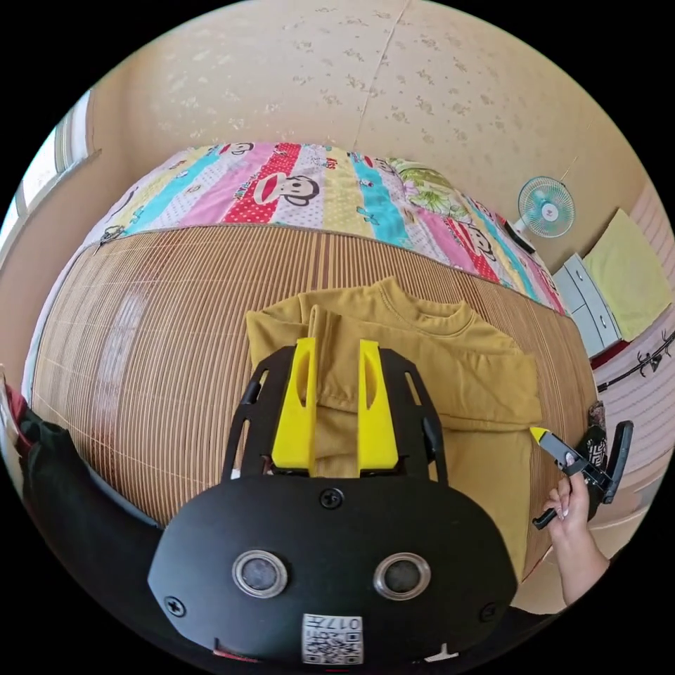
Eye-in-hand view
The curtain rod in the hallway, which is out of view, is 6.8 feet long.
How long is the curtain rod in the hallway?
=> The curtain rod in the hallway is 6.8 feet long.
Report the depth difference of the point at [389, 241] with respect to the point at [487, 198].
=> I'd say -39.2 centimetres.
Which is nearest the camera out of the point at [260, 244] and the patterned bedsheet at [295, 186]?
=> Closer: the point at [260, 244]
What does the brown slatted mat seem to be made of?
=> Bamboo or wood strips
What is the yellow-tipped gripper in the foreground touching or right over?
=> A mustard-yellow sweatshirt
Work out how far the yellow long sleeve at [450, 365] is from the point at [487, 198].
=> Around 126.4 centimetres.
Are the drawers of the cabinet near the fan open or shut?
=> Shut
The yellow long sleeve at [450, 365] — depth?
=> About 26.3 centimetres.
